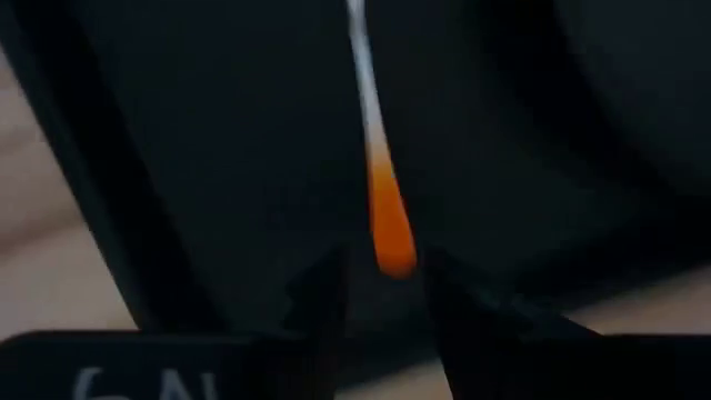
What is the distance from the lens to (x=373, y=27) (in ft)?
0.48

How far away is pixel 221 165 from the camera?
15.2 centimetres

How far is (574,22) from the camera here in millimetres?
151

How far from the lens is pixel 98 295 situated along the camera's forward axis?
0.16 meters

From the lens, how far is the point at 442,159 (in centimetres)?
15.5

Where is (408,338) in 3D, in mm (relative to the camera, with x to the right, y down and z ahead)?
(23, 62, 165)

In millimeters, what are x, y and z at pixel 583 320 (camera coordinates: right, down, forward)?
(106, 55, 168)

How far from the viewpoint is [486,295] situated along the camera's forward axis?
0.07 m

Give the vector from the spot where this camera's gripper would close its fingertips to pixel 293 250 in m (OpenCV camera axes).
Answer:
(-0.038, 0.001, 0.049)

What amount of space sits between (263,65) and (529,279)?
0.15 meters

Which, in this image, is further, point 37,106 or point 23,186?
point 23,186

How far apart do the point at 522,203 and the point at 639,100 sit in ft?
0.22

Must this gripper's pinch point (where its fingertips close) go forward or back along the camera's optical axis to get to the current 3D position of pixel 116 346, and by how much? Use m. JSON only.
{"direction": "back", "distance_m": 0.075}

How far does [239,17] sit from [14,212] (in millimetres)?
127

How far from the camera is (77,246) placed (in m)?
0.15

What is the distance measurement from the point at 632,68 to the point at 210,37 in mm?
181

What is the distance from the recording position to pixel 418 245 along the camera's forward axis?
160mm

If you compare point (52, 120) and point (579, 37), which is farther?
point (579, 37)

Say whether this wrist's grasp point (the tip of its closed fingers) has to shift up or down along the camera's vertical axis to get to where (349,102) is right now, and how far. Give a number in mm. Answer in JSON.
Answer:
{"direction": "up", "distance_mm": 61}

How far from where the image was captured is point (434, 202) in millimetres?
157

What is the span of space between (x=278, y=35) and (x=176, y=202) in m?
0.08

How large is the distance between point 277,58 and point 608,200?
0.16 m

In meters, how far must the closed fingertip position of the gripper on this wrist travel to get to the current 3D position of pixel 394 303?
0.06

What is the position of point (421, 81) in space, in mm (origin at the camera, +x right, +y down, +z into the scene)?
(26, -51, 150)
